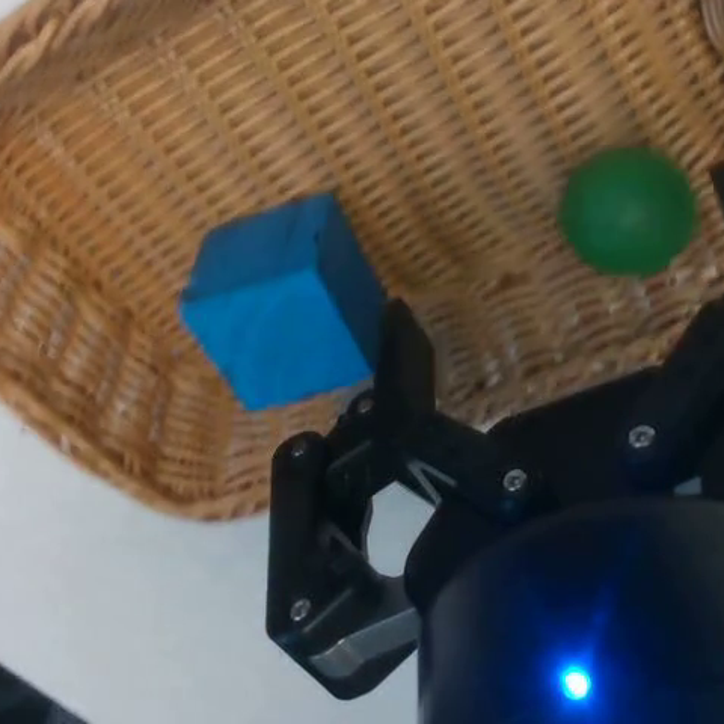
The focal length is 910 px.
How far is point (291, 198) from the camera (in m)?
0.327
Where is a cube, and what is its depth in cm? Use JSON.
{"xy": [281, 300], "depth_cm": 29.1}
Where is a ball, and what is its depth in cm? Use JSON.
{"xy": [626, 208], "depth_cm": 29.3}
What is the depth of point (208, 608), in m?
0.513
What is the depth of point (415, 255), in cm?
34.1
